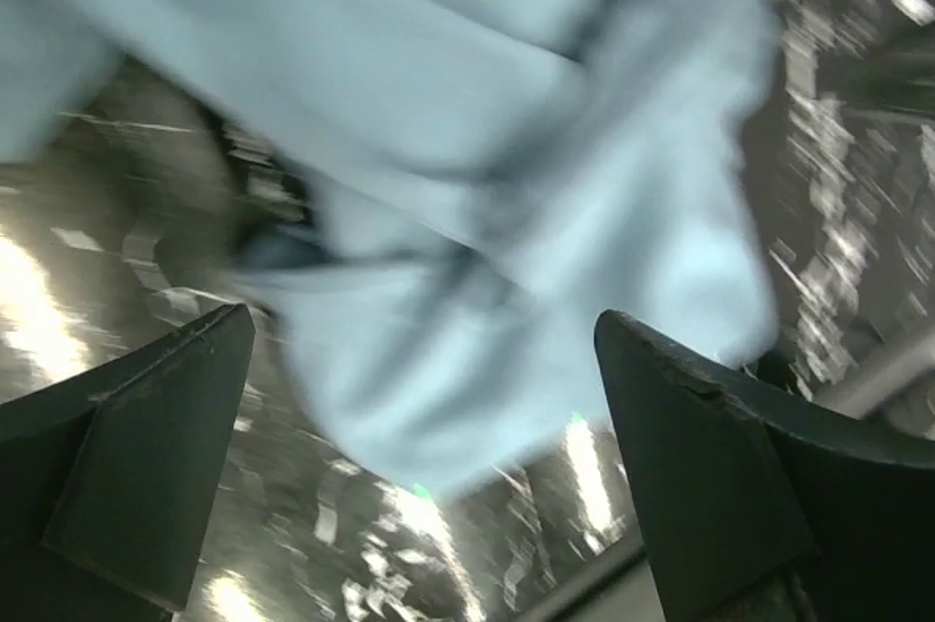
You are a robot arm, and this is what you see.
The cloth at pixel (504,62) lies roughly 10.3 centimetres from the fingertips.
